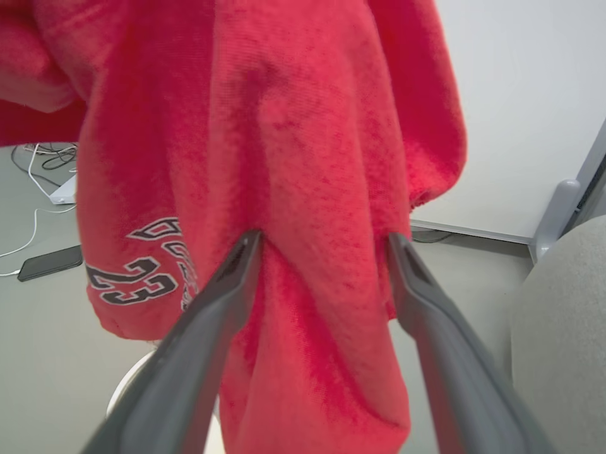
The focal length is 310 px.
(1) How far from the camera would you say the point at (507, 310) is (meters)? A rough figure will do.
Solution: 0.62 meters.
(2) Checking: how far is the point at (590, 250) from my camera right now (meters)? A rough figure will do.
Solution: 0.32 meters.
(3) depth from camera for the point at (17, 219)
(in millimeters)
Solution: 1061 millimeters.
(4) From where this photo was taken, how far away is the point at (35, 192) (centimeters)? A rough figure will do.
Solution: 119 centimeters.
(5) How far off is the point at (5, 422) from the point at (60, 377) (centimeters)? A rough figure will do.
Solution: 10 centimeters.
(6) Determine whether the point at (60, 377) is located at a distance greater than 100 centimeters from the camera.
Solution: No.
